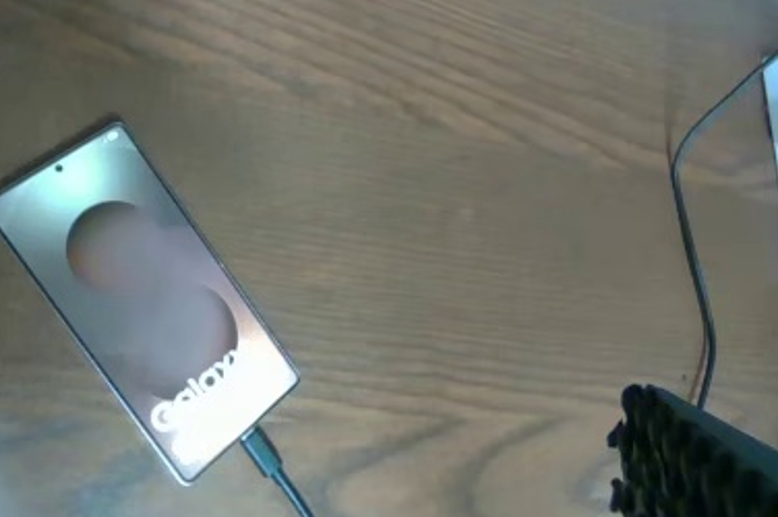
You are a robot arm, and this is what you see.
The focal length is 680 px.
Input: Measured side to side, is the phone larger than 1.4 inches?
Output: Yep
